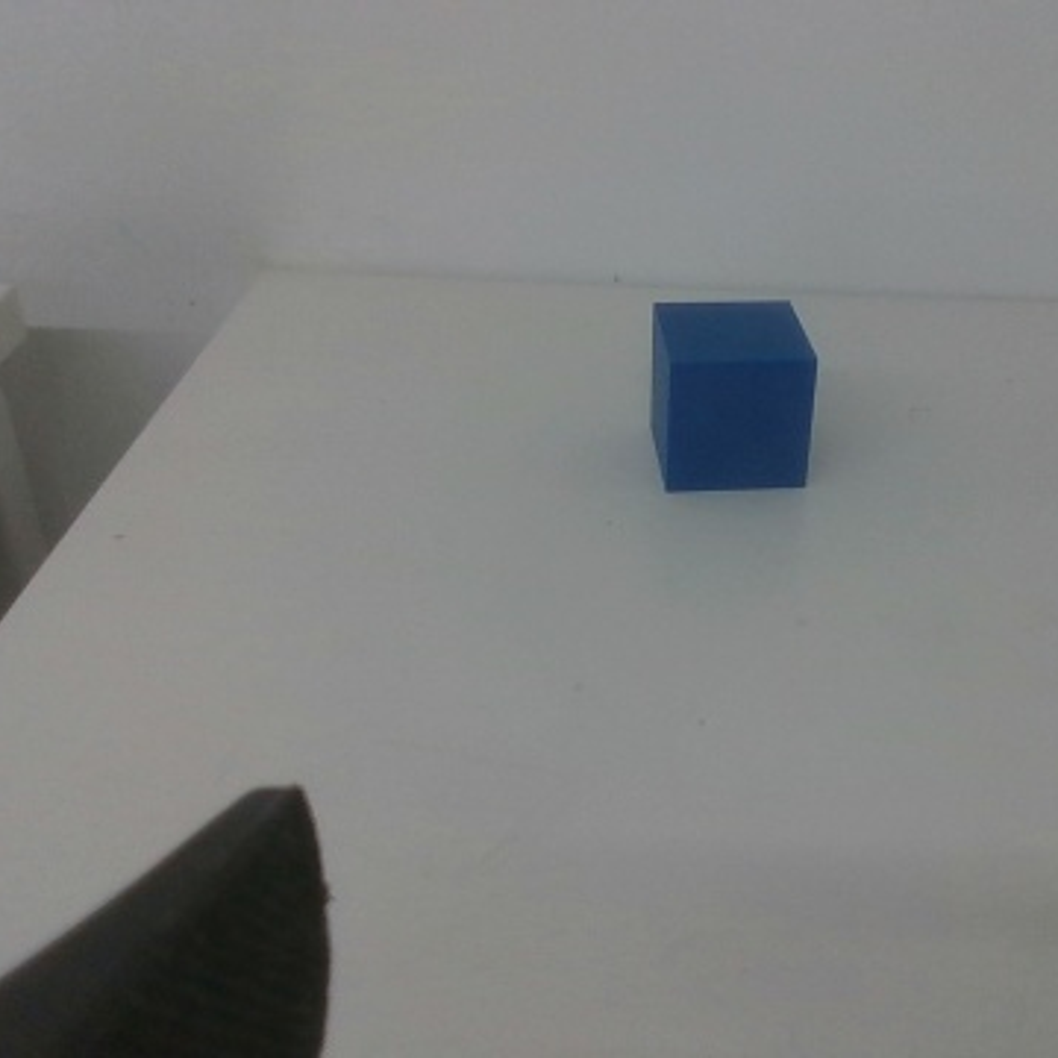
> How far into the scene is the blue cube, counting from the camera?
~445 millimeters
> What width must the gripper clear to close on the blue cube?
~54 millimeters
